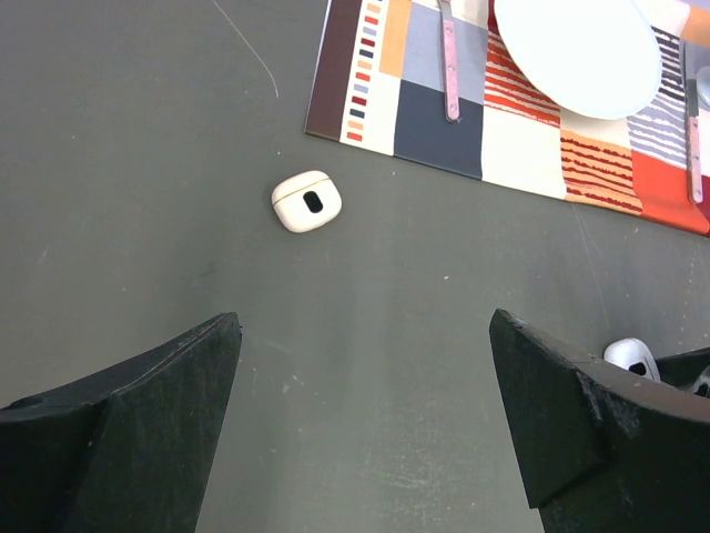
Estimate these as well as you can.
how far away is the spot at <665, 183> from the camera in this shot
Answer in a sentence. The camera's distance to the spot at <665, 183> comes out to 48.5 cm.
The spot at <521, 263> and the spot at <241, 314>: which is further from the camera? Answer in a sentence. Out of the spot at <521, 263> and the spot at <241, 314>, the one further from the camera is the spot at <521, 263>.
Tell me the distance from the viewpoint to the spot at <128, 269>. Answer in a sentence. The spot at <128, 269> lies at roughly 31.8 cm from the camera.
